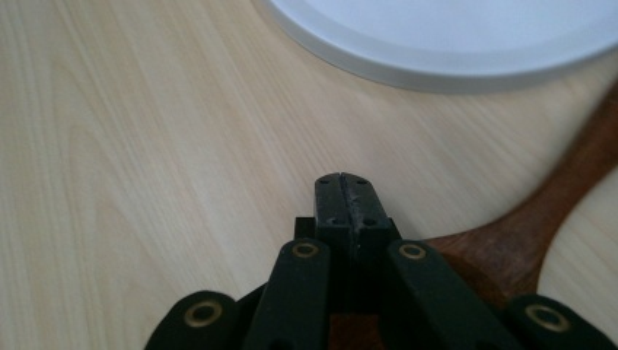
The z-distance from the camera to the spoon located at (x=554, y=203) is 11.3 cm.
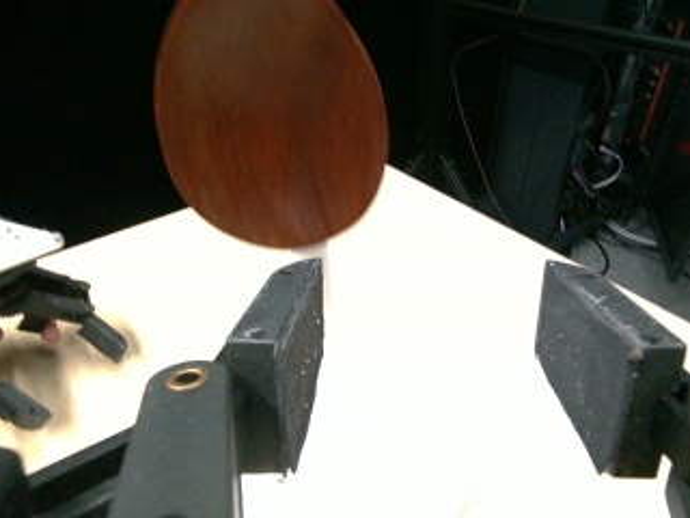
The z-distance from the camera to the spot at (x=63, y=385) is 40.8 cm.
